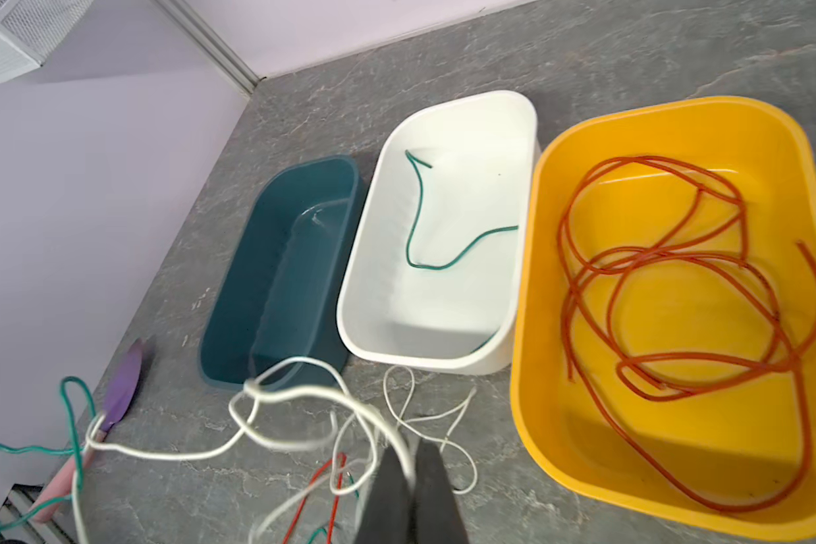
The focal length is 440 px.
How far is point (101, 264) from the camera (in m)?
0.72
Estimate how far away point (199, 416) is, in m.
0.51
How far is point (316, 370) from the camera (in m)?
0.40
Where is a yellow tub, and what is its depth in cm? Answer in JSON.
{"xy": [724, 438], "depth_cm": 26.3}
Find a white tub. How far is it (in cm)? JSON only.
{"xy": [429, 320], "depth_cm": 40.8}
